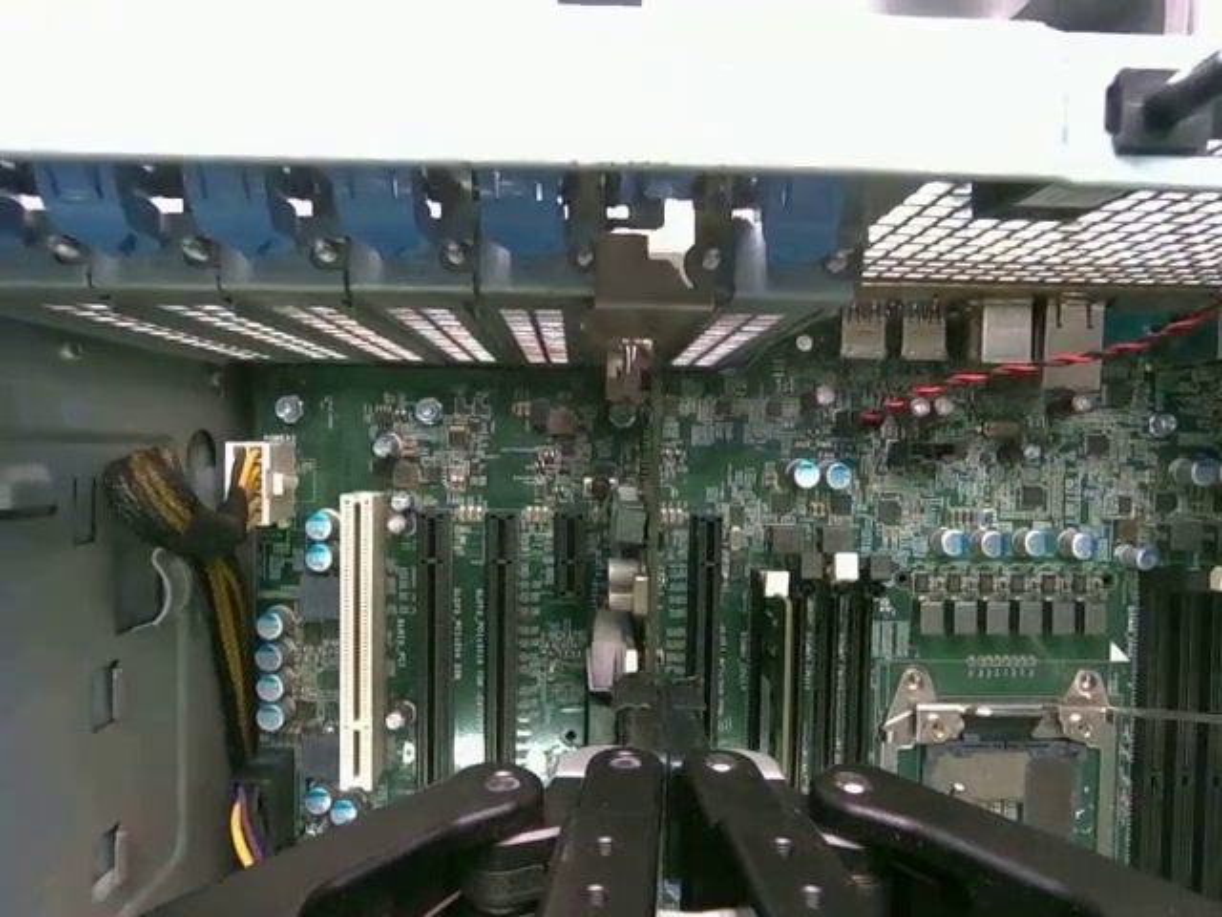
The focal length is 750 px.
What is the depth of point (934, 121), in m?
0.080
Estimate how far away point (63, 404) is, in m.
0.152
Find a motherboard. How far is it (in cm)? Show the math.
Position in the image: (892, 583)
Endpoints: (259, 561), (1140, 586)
Apparent span = sqrt((1140 - 259)**2 + (586 - 561)**2) = 881 px
True span ~ 27.5 cm
Distance from the camera = focal length * true span / apparent span = 750 * 27.5 / 881 = 23.4 cm
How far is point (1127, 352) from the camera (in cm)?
23.4
